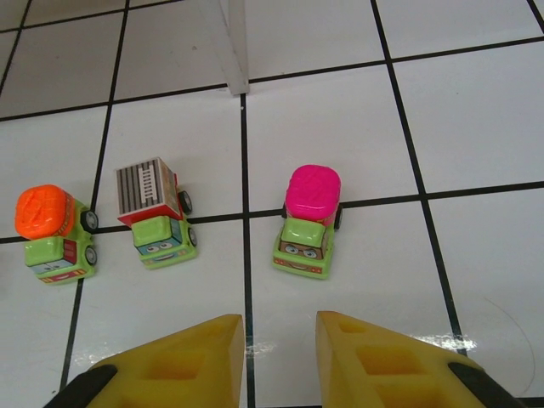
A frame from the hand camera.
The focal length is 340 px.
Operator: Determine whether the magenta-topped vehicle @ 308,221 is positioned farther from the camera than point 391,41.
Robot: no
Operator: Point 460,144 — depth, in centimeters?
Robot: 19.3 cm
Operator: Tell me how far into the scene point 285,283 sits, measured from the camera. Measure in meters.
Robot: 0.178 m
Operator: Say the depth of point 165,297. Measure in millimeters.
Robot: 184 mm
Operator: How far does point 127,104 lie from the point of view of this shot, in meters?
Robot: 0.243 m
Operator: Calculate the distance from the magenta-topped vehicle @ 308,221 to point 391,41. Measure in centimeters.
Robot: 15.6 cm
